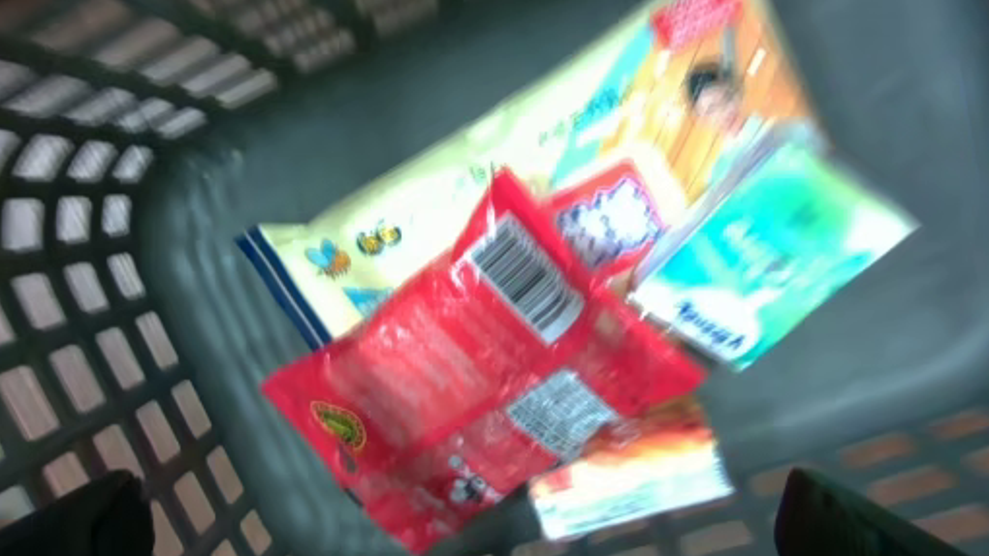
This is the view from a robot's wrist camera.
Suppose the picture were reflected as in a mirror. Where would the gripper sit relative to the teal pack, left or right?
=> right
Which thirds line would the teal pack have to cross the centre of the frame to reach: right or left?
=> left
